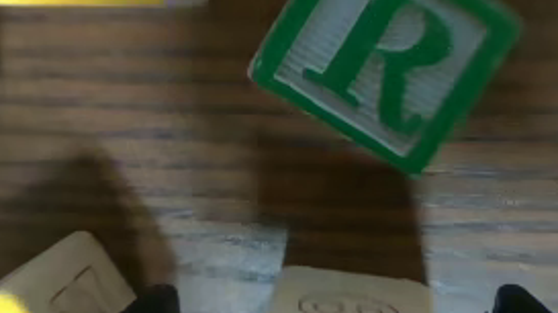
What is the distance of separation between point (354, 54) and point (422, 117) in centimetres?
1.3

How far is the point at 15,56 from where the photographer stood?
134 millimetres

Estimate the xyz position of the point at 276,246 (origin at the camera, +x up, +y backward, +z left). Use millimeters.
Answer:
(-17, -135, 0)

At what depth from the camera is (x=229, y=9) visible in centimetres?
12.6

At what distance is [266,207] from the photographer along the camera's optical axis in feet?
0.437

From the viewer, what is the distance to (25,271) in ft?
0.390

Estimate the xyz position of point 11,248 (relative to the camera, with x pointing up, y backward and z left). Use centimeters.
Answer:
(-1.8, -14.3, 5.4)

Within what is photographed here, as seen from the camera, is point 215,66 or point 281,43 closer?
point 281,43

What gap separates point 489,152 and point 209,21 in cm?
5.9

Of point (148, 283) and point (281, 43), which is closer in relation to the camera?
point (281, 43)

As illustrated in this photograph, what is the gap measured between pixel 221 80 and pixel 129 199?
31mm

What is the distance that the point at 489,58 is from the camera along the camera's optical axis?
0.092 meters

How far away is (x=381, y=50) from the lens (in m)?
0.093

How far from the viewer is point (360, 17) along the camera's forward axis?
3.66 inches

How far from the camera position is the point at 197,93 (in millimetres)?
130

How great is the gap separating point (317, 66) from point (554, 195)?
5.9 cm

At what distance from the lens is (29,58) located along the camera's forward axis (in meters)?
0.133

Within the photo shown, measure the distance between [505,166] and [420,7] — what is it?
0.047m

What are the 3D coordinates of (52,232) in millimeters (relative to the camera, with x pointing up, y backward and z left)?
(-15, -140, 46)
